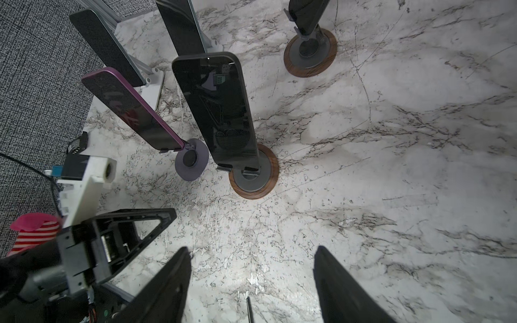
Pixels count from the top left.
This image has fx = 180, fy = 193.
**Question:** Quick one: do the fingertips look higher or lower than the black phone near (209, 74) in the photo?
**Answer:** lower

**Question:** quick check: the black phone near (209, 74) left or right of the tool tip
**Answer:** left

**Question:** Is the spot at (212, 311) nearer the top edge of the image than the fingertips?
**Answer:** no

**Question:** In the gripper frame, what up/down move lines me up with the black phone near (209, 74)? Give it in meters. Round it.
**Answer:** up 0.08 m

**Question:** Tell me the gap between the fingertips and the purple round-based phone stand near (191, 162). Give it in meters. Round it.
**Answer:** 0.32 m

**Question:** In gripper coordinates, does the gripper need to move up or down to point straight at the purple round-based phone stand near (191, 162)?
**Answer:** down

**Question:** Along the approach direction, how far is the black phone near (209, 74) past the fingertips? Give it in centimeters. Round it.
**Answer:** 12 cm

